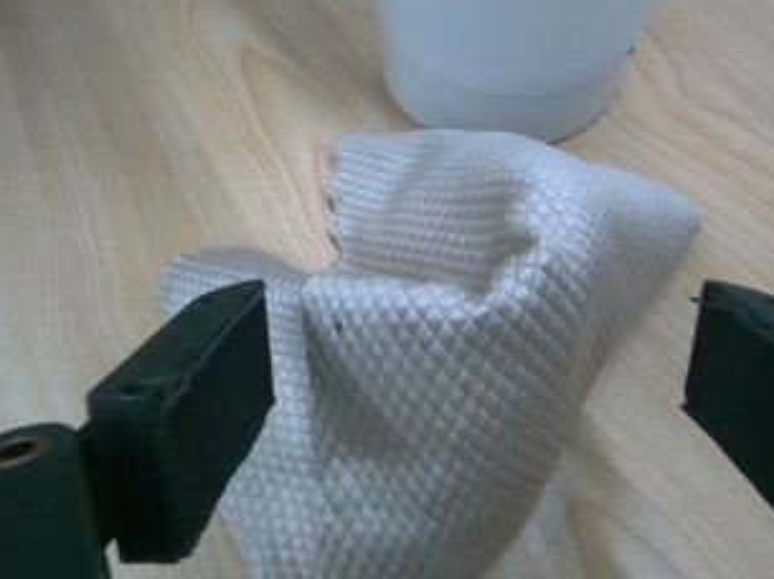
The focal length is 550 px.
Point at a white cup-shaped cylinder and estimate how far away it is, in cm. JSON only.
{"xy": [506, 39], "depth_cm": 14.1}
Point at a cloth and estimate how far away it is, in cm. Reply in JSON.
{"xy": [458, 323], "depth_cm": 9.0}
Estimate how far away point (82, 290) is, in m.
0.150
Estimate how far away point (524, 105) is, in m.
0.161
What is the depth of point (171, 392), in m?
0.065
